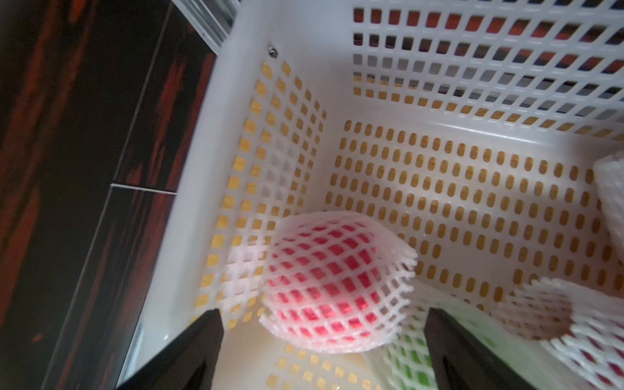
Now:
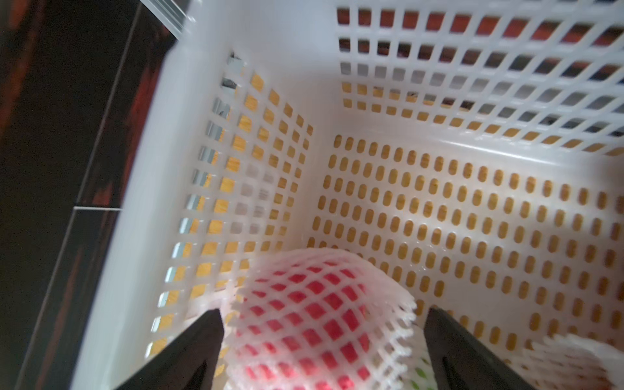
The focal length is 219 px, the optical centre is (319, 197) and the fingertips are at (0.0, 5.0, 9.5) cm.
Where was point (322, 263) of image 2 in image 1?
[340, 220]
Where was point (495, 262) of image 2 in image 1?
[484, 227]
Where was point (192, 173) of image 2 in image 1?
[239, 138]
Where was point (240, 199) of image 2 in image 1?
[269, 167]
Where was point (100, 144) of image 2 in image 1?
[134, 128]
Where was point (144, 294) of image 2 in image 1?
[201, 235]
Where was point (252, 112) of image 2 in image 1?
[281, 94]
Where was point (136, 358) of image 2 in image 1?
[193, 286]
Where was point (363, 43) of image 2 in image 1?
[374, 37]
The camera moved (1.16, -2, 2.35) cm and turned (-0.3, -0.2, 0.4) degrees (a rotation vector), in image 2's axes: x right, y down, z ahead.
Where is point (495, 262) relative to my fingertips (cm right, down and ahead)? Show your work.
Match in image 1: (484, 227)
Lens distortion: small
With the camera's turn undone = (484, 227) rotated by (0.3, 0.2, -0.4) degrees = (485, 225)
Parallax in y = 225 - 262 = -37 px
Pixels from centre = 225 - 197 = 28 px
Depth = (focal length * move down - pixels from centre * move ahead) / parallax = (219 * (-2) - 28 * 2.35) / (-37) = (-438 - 65.8) / (-37) = -503.8 / (-37) = 13.6 cm
Right of the camera ≈ 11.0 cm
Down from the camera ≈ 3.8 cm
Offset = (right, down, depth) - fingertips = (11.0, 3.8, 13.6) - (0.0, 5.0, 9.5) = (11.0, -1.2, 4.1) cm
Would closing now pinch that exact spot? no
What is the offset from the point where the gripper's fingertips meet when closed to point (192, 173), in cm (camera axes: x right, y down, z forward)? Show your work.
Match in image 1: (239, 138)
Lens distortion: small
With the camera's turn undone = (239, 138) rotated by (0.3, 0.2, -0.4) degrees = (239, 137)
Parallax in x = 239 - 192 = 47 px
Pixels from centre = 239 - 319 = -80 px
Depth = (focal length * move right - pixels from centre * move ahead) / parallax = (219 * 1.16 - (-80) * 2.35) / 47 = (254.04 - (-188)) / 47 = 442.04 / 47 = 9.4 cm
Right of the camera = (x - centre x) * depth / focal length = (192 - 319) * 9.4 / 219 = -5.5 cm
Down from the camera = (y - centre y) * depth / focal length = (173 - 197) * 9.4 / 219 = -1.0 cm
Offset = (right, down, depth) - fingertips = (-5.5, -1.0, 9.4) - (0.0, 5.0, 9.5) = (-5.5, -6.0, -0.1) cm
Would closing now pinch that exact spot? no
